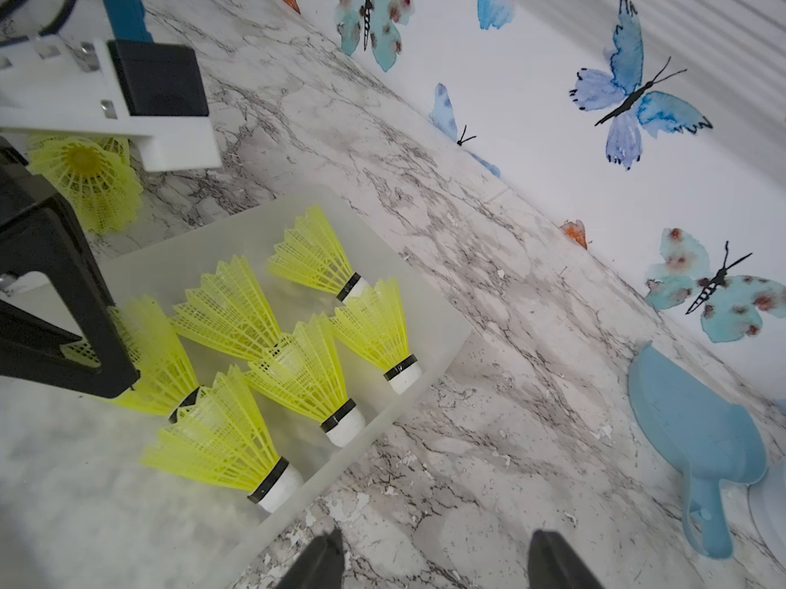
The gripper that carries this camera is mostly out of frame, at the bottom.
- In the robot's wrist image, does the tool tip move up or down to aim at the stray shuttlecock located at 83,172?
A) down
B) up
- B)
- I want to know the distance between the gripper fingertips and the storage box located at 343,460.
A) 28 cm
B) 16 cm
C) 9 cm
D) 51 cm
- B)
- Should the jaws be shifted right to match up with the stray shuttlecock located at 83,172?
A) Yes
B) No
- B)
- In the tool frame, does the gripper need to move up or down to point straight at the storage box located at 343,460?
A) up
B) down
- B)
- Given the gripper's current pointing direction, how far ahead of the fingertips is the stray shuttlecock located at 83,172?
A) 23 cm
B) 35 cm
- A)
